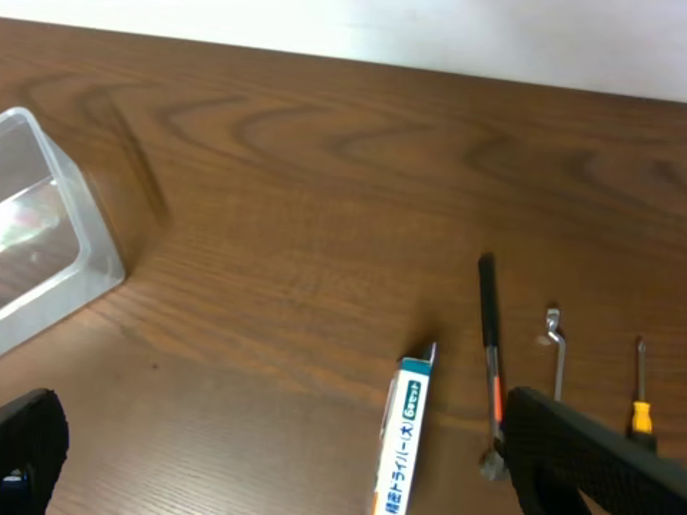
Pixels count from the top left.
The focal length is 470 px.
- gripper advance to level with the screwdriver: 201 mm.
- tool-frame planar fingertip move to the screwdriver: 286 mm to the right and 204 mm down.
